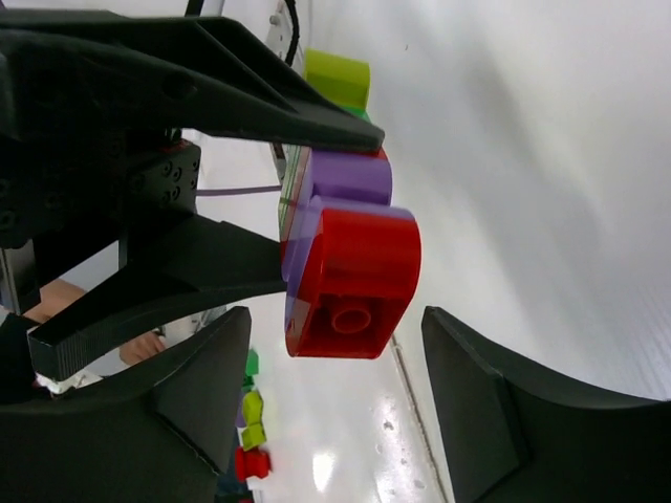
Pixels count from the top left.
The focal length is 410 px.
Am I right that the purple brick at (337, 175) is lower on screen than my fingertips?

no

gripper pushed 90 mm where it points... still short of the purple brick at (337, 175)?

no

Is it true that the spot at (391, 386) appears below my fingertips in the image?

yes

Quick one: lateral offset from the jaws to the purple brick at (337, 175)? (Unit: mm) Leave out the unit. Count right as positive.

+1

